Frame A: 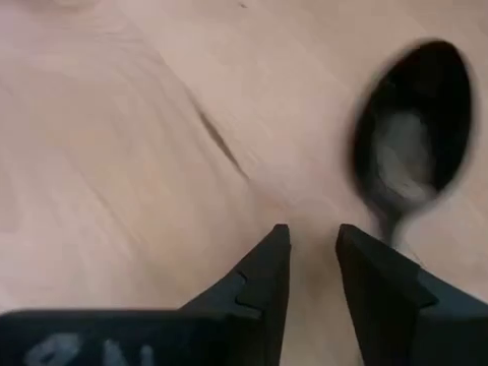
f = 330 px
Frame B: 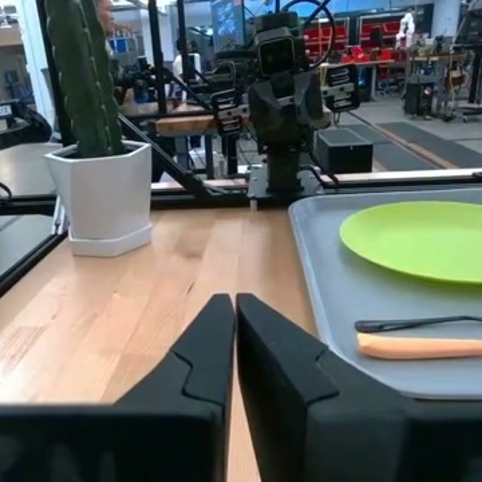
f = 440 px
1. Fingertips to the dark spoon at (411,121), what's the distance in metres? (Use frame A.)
roughly 0.050 metres
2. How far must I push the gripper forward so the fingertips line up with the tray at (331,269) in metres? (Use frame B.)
roughly 0.360 metres
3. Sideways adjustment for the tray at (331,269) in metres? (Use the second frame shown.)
right 0.144 metres
